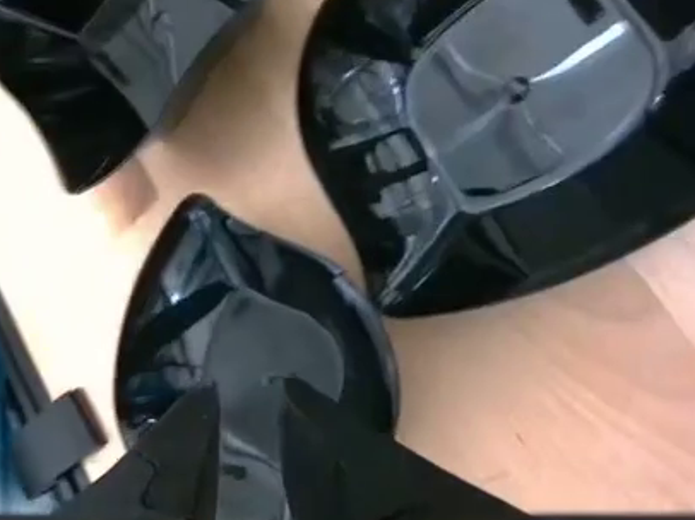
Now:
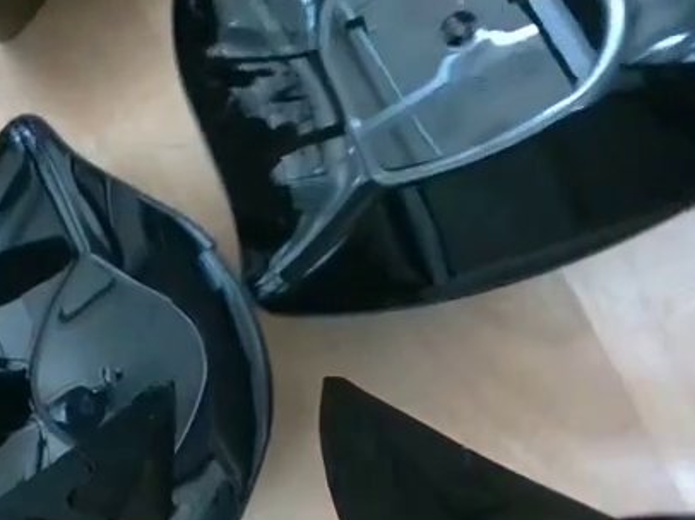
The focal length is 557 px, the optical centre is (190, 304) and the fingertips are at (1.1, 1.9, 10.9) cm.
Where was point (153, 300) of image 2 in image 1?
[295, 317]
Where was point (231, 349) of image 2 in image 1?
[364, 349]
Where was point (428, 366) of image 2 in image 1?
[528, 349]
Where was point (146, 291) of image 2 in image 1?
[289, 311]
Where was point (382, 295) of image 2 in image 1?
[478, 295]
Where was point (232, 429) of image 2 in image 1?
[366, 411]
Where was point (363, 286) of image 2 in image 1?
[462, 291]
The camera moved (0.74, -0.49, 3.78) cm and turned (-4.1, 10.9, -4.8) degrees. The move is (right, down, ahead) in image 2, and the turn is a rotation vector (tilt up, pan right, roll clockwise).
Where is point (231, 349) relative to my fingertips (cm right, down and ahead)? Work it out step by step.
Match in image 1: (364, 349)
Lens distortion: small
With the camera's turn undone = (364, 349) rotated by (4.1, -10.9, 4.8) degrees = (250, 317)
Parallax in y = 317 - 349 = -32 px
Pixels from centre = 317 - 304 = 13 px
Depth = (focal length * move down - pixels from centre * move ahead) / parallax = (557 * (-0.49) - 13 * 3.78) / (-32) = (-272.93 - 49.14) / (-32) = -322.07 / (-32) = 10.1 cm
Right of the camera = (x - centre x) * depth / focal length = (231 - 190) * 10.1 / 557 = 0.7 cm
Down from the camera = (y - centre y) * depth / focal length = (349 - 304) * 10.1 / 557 = 0.8 cm
Offset = (right, down, depth) - fingertips = (0.7, 0.8, 10.1) - (1.1, 1.9, 10.9) = (-0.4, -1.1, -0.8) cm
Would the fingertips close on that exact spot? maybe
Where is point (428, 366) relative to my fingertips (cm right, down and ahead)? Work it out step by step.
Match in image 1: (528, 349)
Lens distortion: small
With the camera's turn undone = (528, 349) rotated by (4.1, -10.9, 4.8) degrees = (393, 328)
Parallax in y = 328 - 366 = -38 px
Pixels from centre = 328 - 304 = 24 px
Depth = (focal length * move down - pixels from centre * move ahead) / parallax = (557 * (-0.49) - 24 * 3.78) / (-38) = (-272.93 - 90.72) / (-38) = -363.65 / (-38) = 9.6 cm
Right of the camera = (x - centre x) * depth / focal length = (428 - 190) * 9.6 / 557 = 4.1 cm
Down from the camera = (y - centre y) * depth / focal length = (366 - 304) * 9.6 / 557 = 1.1 cm
Offset = (right, down, depth) - fingertips = (4.1, 1.1, 9.6) - (1.1, 1.9, 10.9) = (3.0, -0.8, -1.3) cm
Would the fingertips close on that exact spot? maybe
